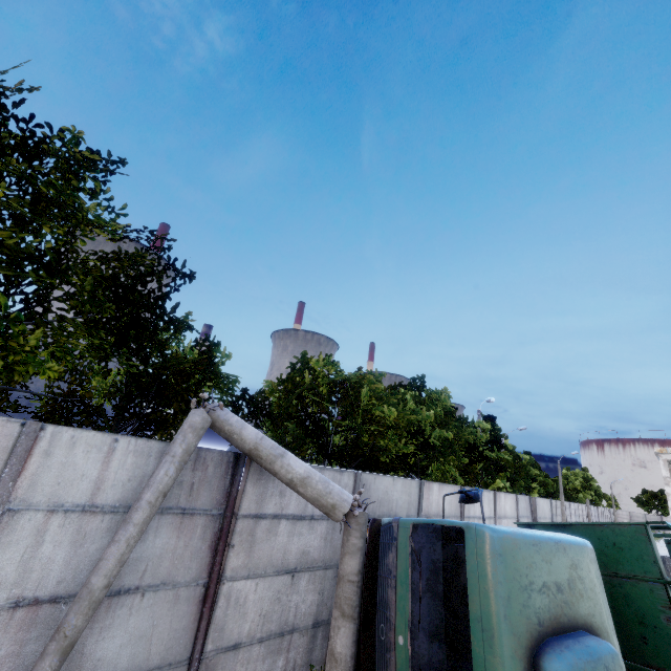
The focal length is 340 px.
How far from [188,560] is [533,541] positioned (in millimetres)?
4827

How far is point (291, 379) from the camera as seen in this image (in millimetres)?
11484

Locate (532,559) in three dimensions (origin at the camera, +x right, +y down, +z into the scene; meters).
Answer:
(2.42, 2.75, 4.12)

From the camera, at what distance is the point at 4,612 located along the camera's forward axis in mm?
3645

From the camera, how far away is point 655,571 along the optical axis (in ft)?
14.2

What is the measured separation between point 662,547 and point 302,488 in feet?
204

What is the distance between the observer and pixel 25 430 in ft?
13.2

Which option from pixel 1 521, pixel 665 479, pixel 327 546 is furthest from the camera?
pixel 665 479

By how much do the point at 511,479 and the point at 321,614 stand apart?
692 inches

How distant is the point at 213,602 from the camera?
16.9 ft

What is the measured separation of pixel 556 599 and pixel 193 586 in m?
4.90

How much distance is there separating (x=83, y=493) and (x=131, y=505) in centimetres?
63

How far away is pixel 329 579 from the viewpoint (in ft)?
22.0

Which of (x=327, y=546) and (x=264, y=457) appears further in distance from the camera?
(x=327, y=546)

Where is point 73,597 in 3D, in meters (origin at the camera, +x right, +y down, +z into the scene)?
(-3.16, 3.16, 4.06)

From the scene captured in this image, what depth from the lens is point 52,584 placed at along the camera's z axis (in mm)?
3947

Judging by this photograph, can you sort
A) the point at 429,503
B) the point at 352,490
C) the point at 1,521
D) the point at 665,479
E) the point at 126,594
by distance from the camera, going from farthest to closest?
the point at 665,479 → the point at 429,503 → the point at 352,490 → the point at 126,594 → the point at 1,521

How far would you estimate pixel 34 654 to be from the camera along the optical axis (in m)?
3.75

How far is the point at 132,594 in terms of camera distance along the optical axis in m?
4.47

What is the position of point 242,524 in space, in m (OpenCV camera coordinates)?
(-1.53, 3.12, 5.53)

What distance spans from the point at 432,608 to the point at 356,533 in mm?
1437

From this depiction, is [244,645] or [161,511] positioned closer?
[161,511]

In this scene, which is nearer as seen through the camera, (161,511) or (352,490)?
(161,511)
